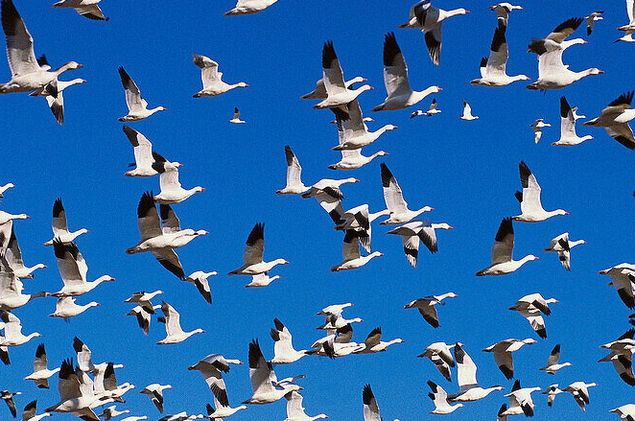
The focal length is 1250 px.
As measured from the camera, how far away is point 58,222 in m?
28.6

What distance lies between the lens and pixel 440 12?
24425mm

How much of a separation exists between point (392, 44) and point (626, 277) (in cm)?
880

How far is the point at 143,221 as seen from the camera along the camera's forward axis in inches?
995

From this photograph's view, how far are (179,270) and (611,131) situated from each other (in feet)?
30.9

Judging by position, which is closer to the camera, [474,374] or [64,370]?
[64,370]

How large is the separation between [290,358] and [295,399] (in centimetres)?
249

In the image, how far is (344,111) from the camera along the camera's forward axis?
996 inches

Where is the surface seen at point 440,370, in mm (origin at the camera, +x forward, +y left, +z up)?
(31053, -3079, -4001)

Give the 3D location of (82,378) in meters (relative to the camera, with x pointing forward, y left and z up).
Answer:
(26.04, 4.89, -3.50)

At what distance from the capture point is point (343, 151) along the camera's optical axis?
89.9 feet

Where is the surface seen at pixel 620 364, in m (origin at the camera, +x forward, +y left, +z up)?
(30.57, -7.46, -3.81)

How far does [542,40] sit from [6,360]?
52.7 feet

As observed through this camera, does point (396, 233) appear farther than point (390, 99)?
Yes

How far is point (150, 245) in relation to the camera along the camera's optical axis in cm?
2534

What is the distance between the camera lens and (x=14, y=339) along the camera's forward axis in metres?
30.9

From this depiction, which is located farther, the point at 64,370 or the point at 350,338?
the point at 350,338

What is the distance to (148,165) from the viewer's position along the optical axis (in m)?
27.3

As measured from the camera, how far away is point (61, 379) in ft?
83.8

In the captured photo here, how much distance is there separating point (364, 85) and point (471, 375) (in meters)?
8.85

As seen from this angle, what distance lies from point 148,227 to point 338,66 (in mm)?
5037
